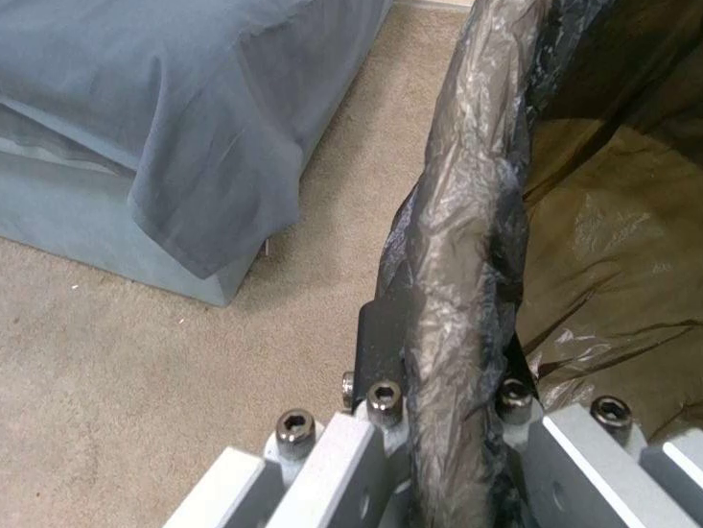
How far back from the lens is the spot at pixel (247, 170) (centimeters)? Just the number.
47.4
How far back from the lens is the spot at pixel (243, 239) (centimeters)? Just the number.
50.8
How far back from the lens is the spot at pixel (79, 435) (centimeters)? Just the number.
55.2
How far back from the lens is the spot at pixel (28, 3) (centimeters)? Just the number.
48.5
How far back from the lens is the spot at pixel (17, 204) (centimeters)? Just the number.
65.2
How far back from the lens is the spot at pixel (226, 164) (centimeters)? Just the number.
46.1
